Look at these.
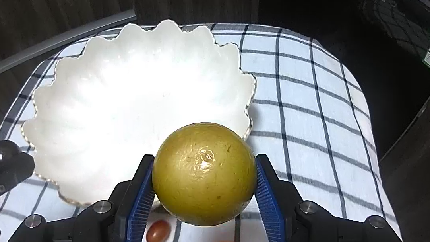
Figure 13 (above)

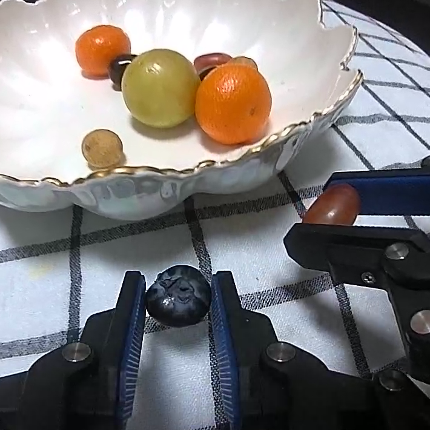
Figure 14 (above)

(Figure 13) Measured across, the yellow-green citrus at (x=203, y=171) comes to 4 cm.
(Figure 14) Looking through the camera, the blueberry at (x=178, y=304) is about 11 cm away.
